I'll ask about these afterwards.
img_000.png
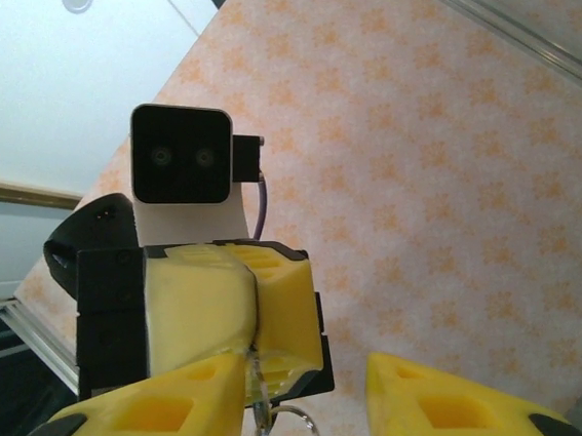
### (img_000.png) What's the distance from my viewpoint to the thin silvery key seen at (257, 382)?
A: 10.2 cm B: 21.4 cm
A

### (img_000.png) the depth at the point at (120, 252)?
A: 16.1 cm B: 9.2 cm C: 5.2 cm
A

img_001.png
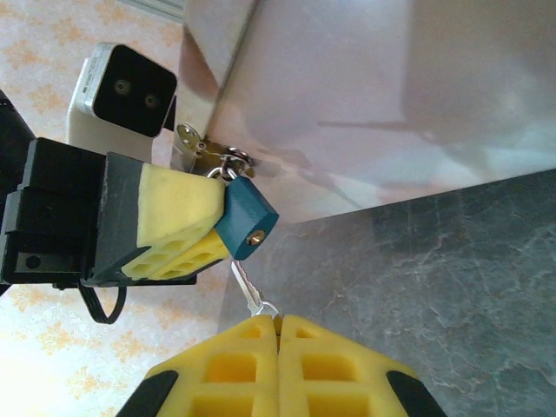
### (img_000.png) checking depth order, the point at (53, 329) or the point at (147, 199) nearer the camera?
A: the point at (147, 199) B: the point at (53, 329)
A

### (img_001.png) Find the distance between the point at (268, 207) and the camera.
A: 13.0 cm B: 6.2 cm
A

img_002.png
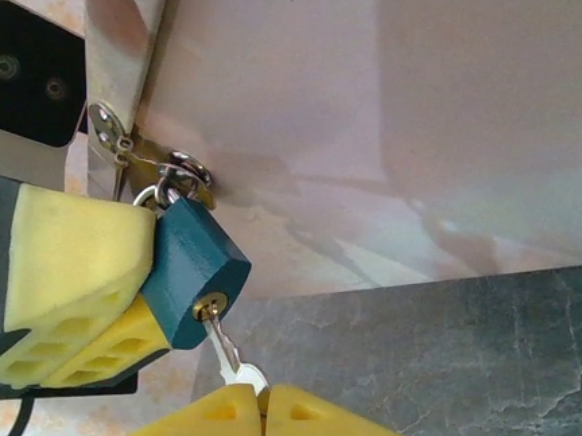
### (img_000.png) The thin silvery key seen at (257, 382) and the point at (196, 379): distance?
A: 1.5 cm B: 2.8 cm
B

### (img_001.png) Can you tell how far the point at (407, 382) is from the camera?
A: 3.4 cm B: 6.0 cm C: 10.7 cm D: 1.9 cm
B

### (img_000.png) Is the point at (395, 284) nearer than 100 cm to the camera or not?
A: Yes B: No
A

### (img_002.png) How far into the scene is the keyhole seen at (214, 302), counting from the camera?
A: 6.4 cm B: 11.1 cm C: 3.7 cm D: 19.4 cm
B

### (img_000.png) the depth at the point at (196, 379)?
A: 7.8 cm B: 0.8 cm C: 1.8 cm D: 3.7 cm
A

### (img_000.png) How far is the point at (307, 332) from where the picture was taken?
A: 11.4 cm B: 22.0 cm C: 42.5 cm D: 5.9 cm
A

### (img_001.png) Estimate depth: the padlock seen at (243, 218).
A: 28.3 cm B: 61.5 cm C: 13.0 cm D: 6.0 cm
C

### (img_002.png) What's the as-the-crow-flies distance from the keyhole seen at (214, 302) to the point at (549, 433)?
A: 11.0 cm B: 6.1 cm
A

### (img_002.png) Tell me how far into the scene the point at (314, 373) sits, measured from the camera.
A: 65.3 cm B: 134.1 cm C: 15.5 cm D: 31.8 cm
D

